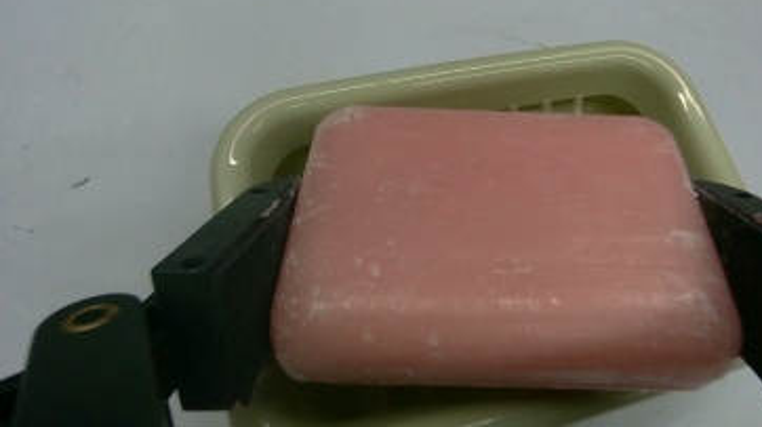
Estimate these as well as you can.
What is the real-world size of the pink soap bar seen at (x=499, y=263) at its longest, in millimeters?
69 millimeters
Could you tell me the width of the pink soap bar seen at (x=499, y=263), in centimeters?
4.5 centimeters
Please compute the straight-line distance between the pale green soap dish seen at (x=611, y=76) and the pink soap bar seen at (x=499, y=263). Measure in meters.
0.077 meters
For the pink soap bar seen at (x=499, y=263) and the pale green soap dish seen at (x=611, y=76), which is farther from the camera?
the pale green soap dish
